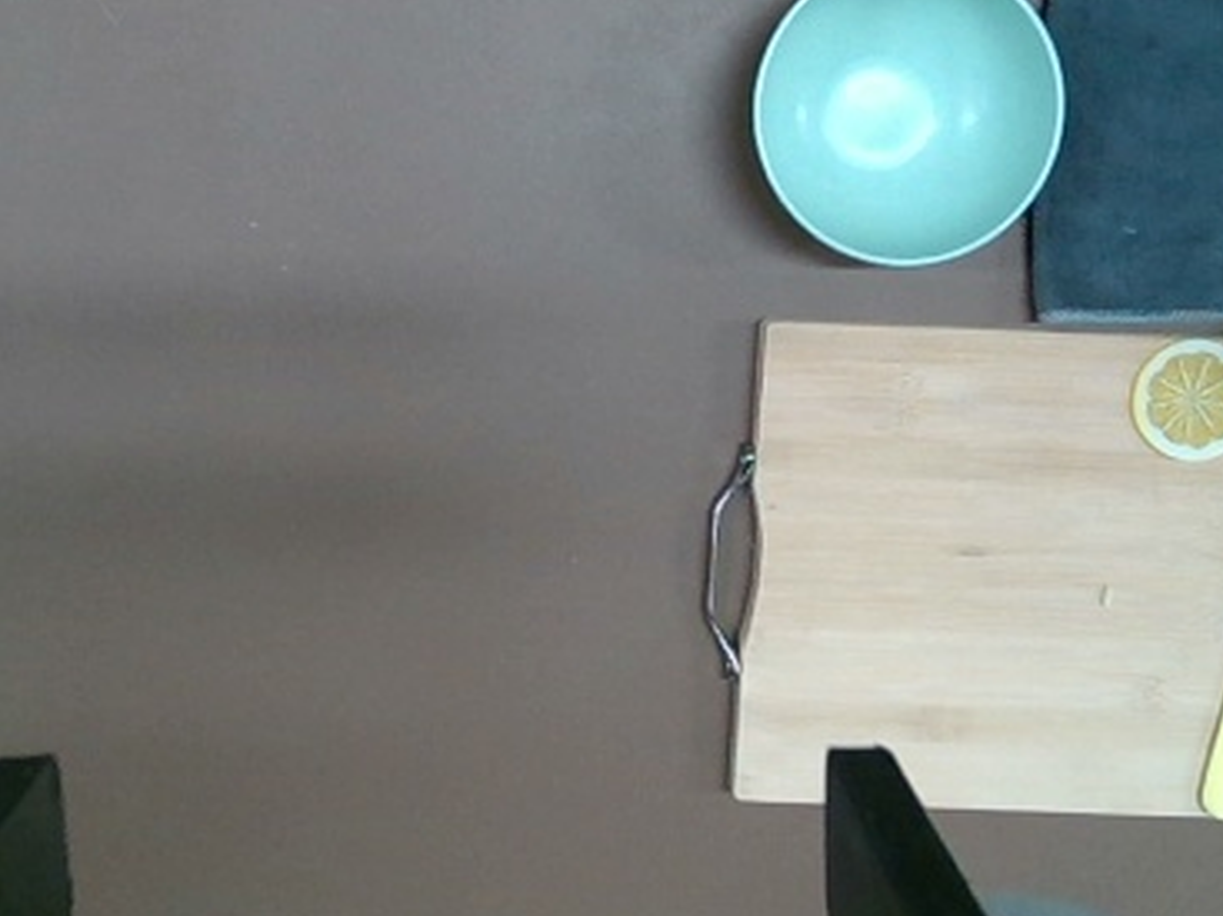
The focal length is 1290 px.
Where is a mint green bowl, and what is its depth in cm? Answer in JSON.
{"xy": [908, 81], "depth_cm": 58.7}
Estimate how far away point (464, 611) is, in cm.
62.5
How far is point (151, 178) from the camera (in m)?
0.600
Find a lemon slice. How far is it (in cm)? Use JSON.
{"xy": [1198, 394], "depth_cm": 60.3}
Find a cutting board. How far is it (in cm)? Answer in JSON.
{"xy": [998, 594], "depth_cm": 61.7}
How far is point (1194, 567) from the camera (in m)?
0.616
